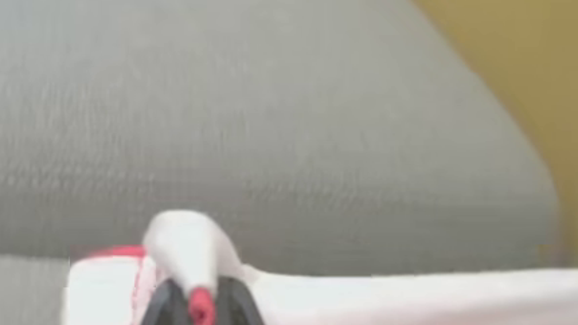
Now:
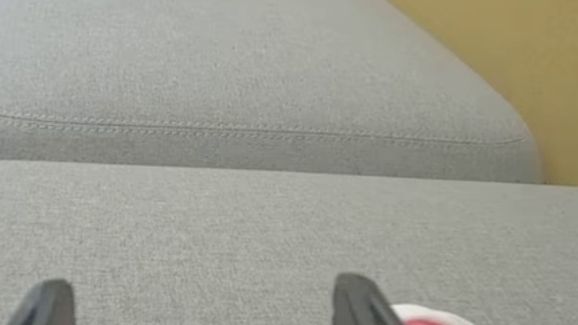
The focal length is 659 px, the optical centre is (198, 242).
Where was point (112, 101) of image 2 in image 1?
[50, 141]
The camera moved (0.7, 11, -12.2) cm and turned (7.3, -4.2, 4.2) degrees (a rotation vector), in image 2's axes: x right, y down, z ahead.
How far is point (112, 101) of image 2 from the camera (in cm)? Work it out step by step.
In image 1: (50, 141)
Lens distortion: small
Without the rotation = (50, 141) rotated by (-7.3, 4.2, -4.2) degrees = (98, 236)
Parallax in y = 236 − 101 = 135 px
Pixels from centre = 236 − 242 = -6 px
Depth = (focal length × move down − pixels from centre × move ahead) ÷ parallax = (659 × 11 − (-6) × (-12.2)) ÷ 135 = (7249 − 73.2) ÷ 135 = 7175.8 ÷ 135 = 53.2 cm
